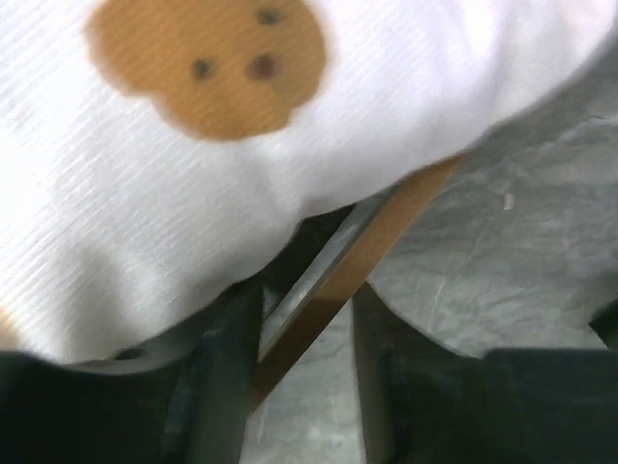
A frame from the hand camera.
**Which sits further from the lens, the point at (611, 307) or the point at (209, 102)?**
the point at (611, 307)

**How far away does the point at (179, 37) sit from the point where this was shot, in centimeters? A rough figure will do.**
8 cm

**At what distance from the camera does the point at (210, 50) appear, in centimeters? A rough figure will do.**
9 cm

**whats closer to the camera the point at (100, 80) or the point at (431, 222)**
the point at (100, 80)

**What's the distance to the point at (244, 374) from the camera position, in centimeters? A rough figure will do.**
11 cm

